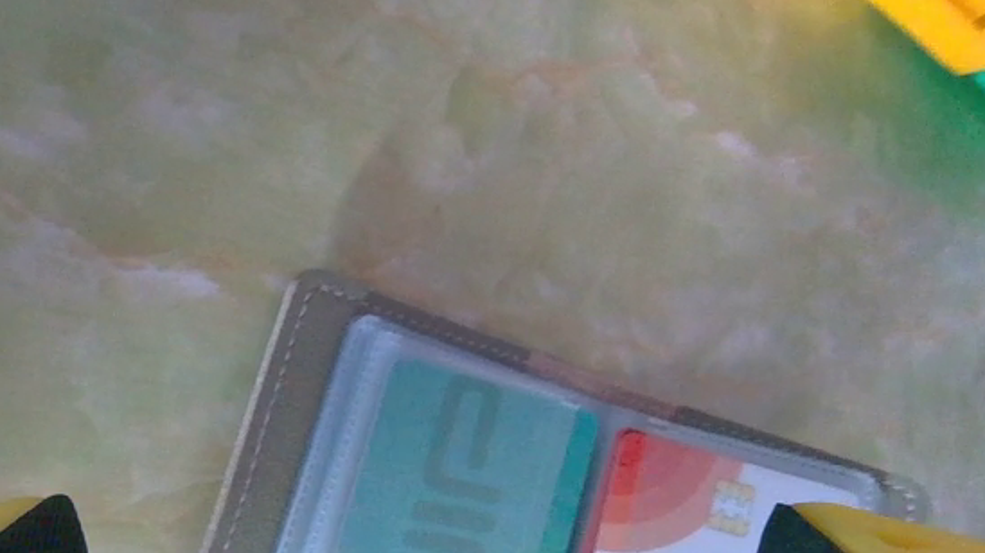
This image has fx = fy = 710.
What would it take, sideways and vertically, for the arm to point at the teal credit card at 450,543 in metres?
0.006 m right, 0.046 m down
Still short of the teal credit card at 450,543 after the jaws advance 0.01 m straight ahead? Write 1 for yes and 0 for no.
1
